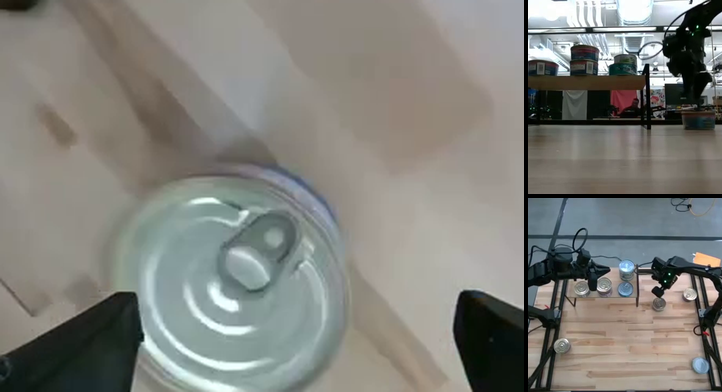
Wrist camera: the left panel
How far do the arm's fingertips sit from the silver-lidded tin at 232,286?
10.4cm

